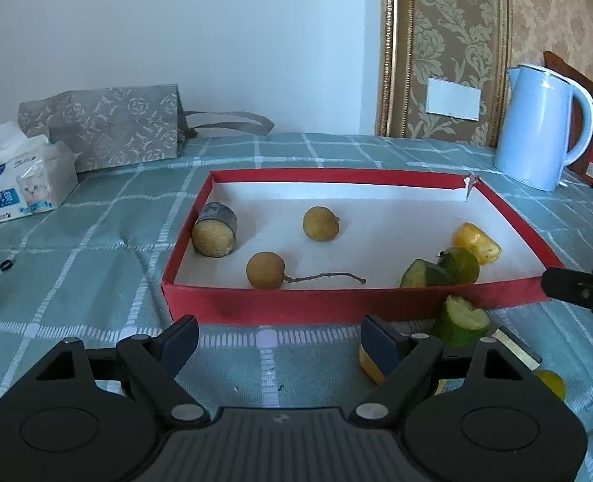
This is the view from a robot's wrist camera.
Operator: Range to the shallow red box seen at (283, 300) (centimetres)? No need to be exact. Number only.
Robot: 18
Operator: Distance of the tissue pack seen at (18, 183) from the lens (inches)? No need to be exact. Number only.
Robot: 11
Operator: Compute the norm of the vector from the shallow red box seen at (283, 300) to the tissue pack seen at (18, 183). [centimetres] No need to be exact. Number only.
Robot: 37
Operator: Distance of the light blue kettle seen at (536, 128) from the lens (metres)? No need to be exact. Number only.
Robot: 0.43
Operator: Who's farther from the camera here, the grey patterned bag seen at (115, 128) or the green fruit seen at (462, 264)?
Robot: grey patterned bag
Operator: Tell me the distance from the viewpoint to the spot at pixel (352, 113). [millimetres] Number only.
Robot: 758
